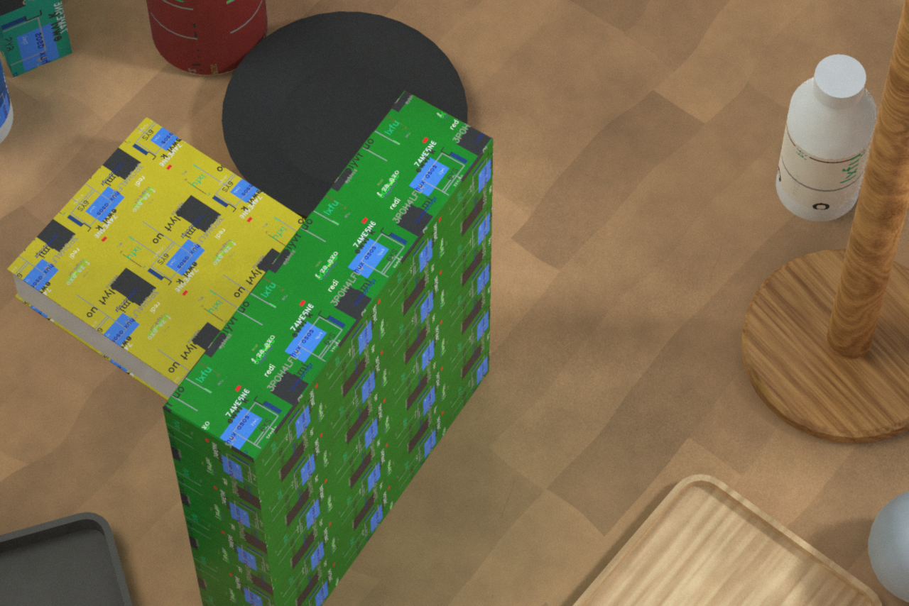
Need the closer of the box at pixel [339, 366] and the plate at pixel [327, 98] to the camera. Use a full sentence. Comparing how far the box at pixel [339, 366] and the plate at pixel [327, 98] are from the camera, the nearer is the box.
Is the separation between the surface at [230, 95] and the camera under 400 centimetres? yes
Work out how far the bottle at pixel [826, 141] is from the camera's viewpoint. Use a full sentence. Seen from the camera, the bottle at pixel [826, 141] lies at a depth of 176 centimetres.
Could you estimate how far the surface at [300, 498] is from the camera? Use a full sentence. Along the camera's viewing axis, the surface at [300, 498] is 157 centimetres out.
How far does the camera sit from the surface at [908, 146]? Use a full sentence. Looking through the camera, the surface at [908, 146] is about 156 centimetres away.
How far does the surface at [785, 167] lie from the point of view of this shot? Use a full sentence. From the lens, the surface at [785, 167] is about 182 centimetres away.
